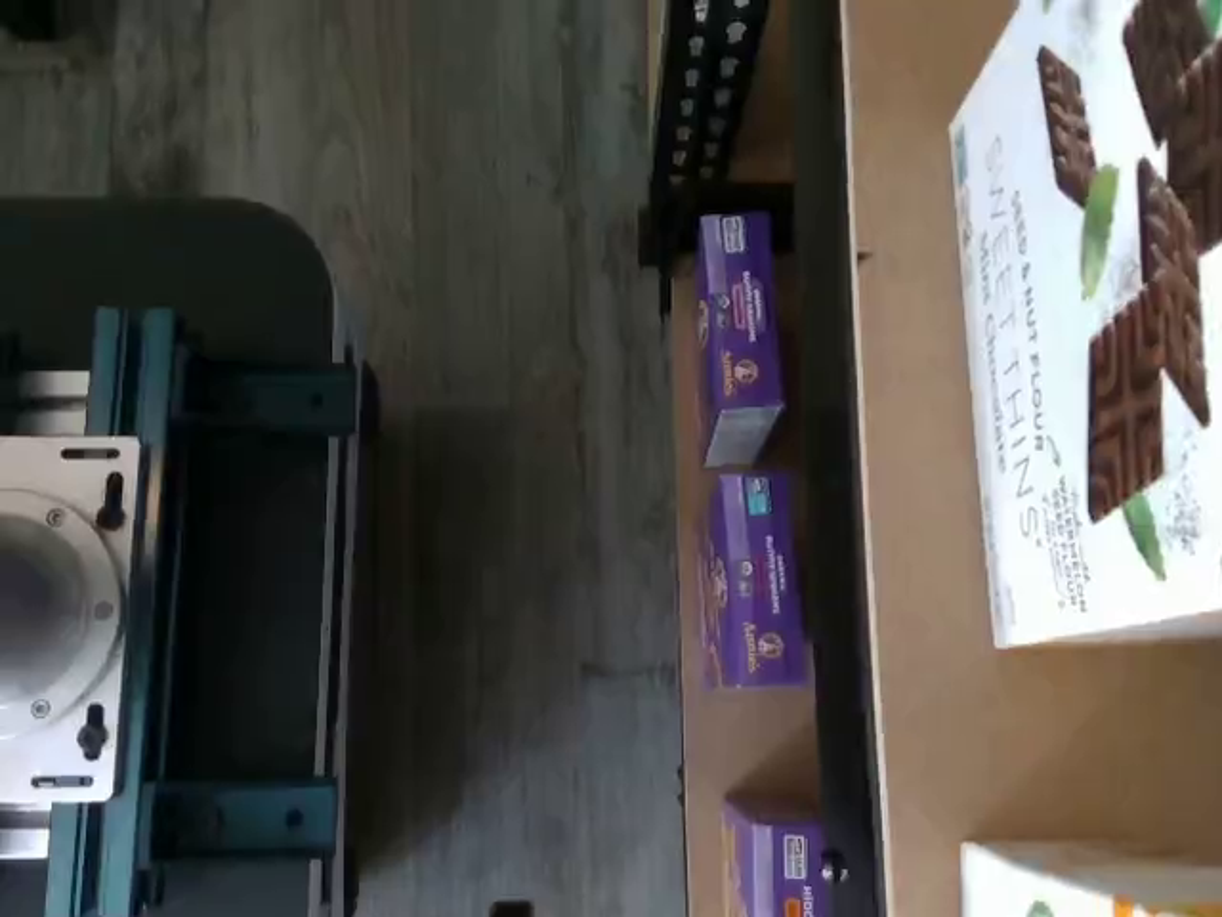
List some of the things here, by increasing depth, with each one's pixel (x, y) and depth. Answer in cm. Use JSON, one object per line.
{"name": "white chocolate box", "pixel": [1087, 146], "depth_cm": 22.7}
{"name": "purple box", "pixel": [772, 858], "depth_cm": 71.1}
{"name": "black metal shelf frame", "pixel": [711, 48], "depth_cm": 73.6}
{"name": "purple box", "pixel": [751, 606], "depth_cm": 74.0}
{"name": "purple box", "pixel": [739, 384], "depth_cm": 77.1}

